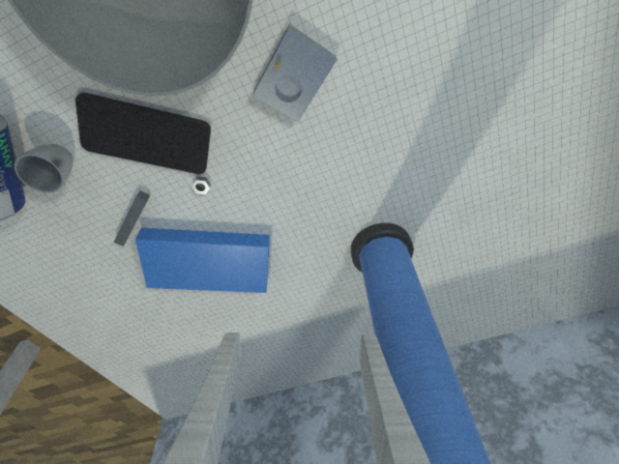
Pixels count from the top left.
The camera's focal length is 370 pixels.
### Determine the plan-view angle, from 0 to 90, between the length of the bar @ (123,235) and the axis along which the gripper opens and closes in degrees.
about 56°

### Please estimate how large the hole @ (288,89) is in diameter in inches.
about 1.1 inches

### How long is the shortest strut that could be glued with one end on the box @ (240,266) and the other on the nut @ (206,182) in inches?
about 2.7 inches

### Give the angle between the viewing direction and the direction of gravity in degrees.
about 38°

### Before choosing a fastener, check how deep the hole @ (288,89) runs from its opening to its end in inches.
about 0.3 inches

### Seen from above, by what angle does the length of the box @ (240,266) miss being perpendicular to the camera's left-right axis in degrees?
about 81°

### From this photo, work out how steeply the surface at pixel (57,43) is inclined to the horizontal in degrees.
about 75°

